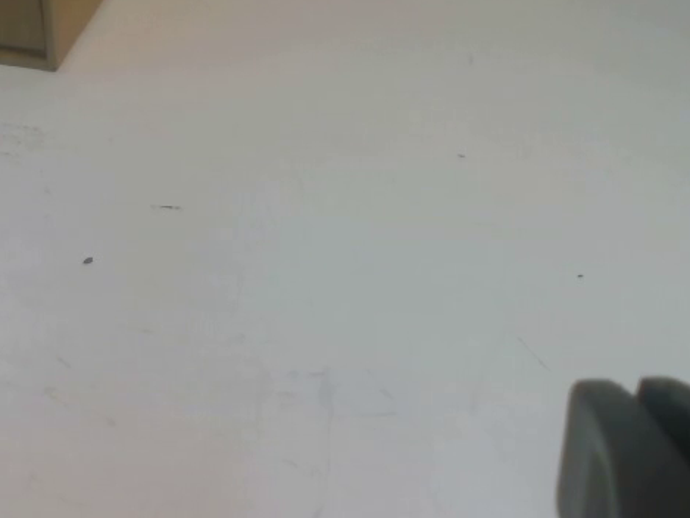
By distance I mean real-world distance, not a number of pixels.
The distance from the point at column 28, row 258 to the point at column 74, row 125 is 9.9 cm.
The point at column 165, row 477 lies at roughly 26.2 cm from the camera.
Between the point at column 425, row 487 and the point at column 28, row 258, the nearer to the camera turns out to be the point at column 425, row 487.
